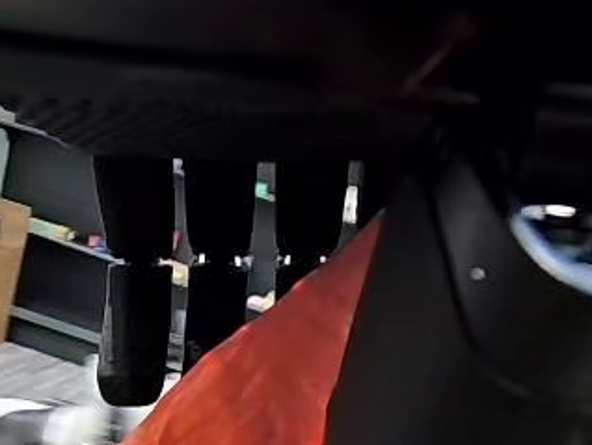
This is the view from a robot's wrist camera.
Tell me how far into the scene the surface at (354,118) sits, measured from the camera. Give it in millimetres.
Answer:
68 millimetres
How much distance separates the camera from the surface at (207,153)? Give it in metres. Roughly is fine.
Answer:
0.09 metres
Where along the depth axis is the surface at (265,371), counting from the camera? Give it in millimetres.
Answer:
104 millimetres
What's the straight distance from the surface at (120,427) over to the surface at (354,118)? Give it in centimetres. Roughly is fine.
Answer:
30 centimetres
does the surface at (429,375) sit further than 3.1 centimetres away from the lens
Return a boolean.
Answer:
true
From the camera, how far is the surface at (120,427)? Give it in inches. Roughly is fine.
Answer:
13 inches
